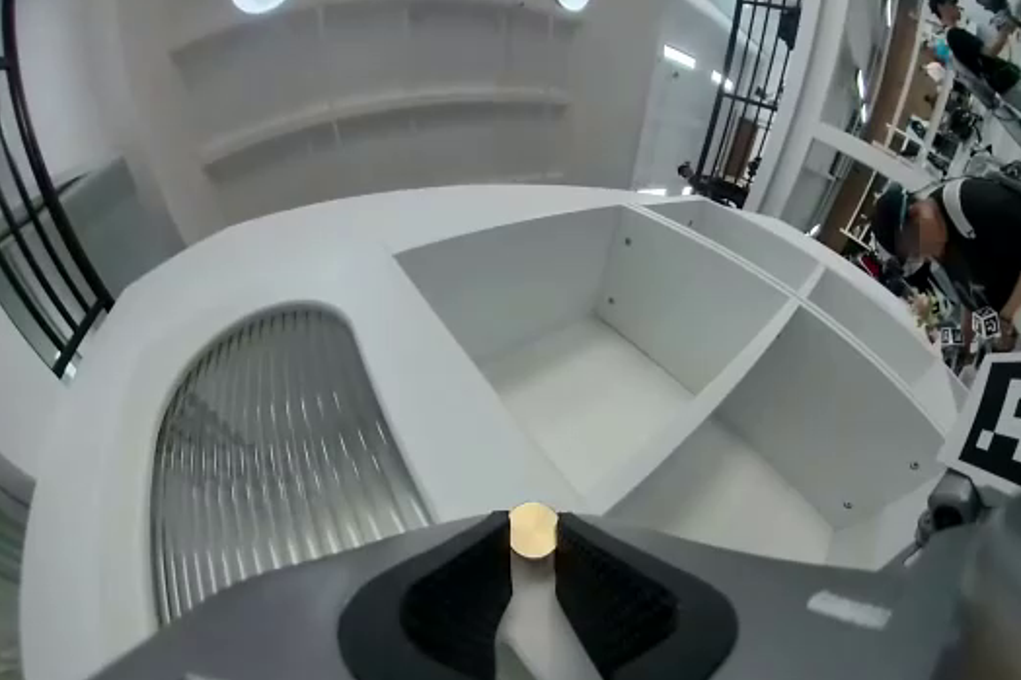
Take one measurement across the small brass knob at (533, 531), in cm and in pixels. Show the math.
Physical size ~ 2.0 cm
Edge pixels: (533, 503), (533, 560)
Size in the image = 560 - 503 = 57 px
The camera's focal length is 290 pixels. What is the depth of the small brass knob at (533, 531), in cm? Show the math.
Distance = focal length * physical size / size in the image = 290 * 2.0 / 57 = 10.2 cm
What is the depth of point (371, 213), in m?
1.015
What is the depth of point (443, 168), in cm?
350.5
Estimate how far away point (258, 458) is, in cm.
12.8
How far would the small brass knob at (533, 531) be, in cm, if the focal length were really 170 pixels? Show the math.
Distance = focal length * physical size / size in the image = 170 * 2.0 / 57 = 6.0 cm
